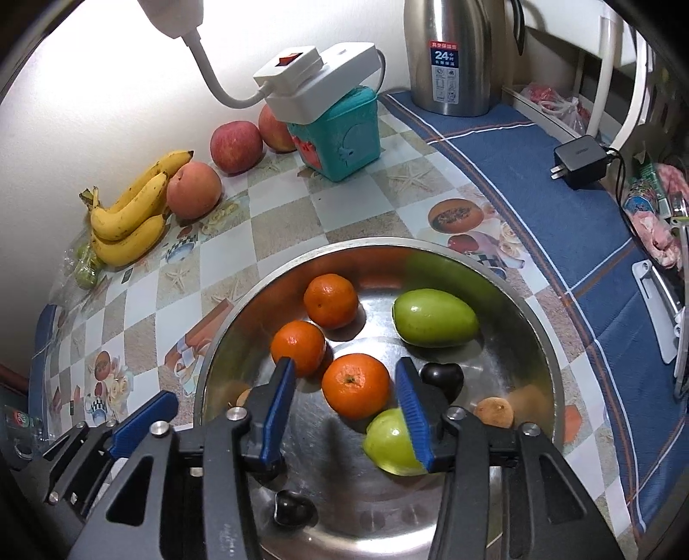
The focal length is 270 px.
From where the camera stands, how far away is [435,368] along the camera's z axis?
0.143 metres

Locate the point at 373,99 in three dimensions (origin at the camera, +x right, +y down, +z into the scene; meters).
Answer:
(0.028, -0.181, 0.193)

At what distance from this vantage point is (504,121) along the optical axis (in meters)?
0.268

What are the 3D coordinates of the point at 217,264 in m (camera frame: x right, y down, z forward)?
(-0.125, -0.031, 0.240)

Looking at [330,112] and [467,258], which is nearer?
[467,258]

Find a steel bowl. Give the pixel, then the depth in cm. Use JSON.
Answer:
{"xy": [534, 327], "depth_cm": 12.7}

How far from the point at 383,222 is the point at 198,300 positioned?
187 millimetres

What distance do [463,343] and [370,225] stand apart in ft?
0.413

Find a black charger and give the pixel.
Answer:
(579, 161)

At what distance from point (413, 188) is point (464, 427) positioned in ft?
0.722

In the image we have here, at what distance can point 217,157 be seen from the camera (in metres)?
0.279

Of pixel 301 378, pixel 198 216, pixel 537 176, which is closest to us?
pixel 301 378

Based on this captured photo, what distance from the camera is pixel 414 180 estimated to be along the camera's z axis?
0.776 feet

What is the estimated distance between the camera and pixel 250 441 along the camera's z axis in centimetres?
6.7

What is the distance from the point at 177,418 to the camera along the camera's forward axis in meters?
0.181

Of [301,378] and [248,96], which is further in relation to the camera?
[248,96]

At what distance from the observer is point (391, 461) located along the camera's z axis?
116mm

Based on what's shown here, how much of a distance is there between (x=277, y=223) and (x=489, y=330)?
0.206 metres

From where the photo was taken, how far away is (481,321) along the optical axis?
6.24 inches
